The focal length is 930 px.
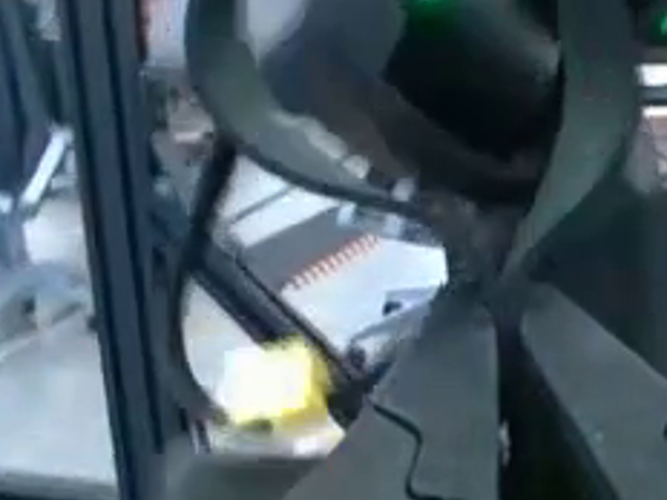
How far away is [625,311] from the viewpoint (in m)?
0.156

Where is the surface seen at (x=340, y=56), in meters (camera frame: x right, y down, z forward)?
(0.002, -0.036, 0.173)

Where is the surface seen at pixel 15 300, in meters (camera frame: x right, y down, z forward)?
(-1.061, 0.163, 3.271)

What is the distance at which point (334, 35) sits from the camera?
0.171 metres

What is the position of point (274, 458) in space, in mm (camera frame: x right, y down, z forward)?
(-9, 35, 161)

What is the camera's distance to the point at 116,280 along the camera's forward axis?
1.651 ft

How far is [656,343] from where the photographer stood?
15.4 centimetres

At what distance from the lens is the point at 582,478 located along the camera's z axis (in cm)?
7.2

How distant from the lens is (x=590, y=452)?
0.070 meters

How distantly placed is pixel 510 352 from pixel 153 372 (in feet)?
1.463

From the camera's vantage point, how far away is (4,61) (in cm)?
313.0

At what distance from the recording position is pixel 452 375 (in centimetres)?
8.2

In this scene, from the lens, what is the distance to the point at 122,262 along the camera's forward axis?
0.498 metres
